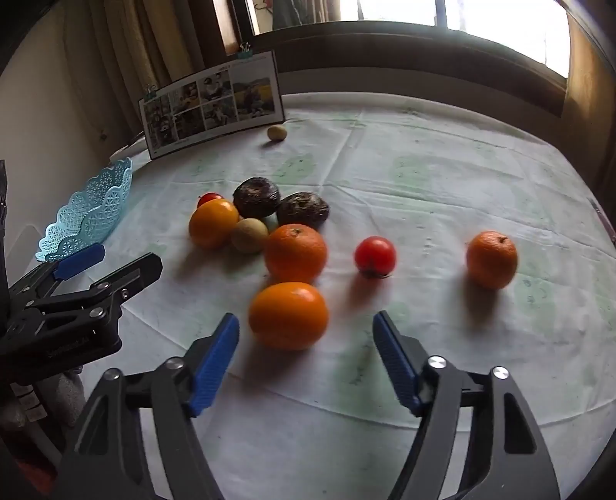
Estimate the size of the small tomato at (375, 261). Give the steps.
Physical size ≈ 2.4 cm
Edges: (375, 236), (375, 276)
Size in pixels = 276 - 236 = 40 px
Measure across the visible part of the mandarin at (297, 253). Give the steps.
Physical size ≈ 3.9 cm
Edges: (263, 253), (328, 254)
Size in pixels = √((328 - 263)² + (254 - 253)²) = 65 px
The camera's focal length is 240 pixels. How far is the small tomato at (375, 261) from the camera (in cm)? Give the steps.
Depth = focal length × physical size / size in pixels = 240 × 2.4 / 40 = 14.4 cm
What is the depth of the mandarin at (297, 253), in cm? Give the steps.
Depth = focal length × physical size / size in pixels = 240 × 3.9 / 65 = 14.4 cm
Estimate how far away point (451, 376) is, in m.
0.06
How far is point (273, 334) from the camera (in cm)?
10.7
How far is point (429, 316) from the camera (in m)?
0.12
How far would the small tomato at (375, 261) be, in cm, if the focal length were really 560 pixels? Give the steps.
Depth = focal length × physical size / size in pixels = 560 × 2.4 / 40 = 33.6 cm
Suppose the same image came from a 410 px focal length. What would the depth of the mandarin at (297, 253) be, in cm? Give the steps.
Depth = focal length × physical size / size in pixels = 410 × 3.9 / 65 = 24.6 cm
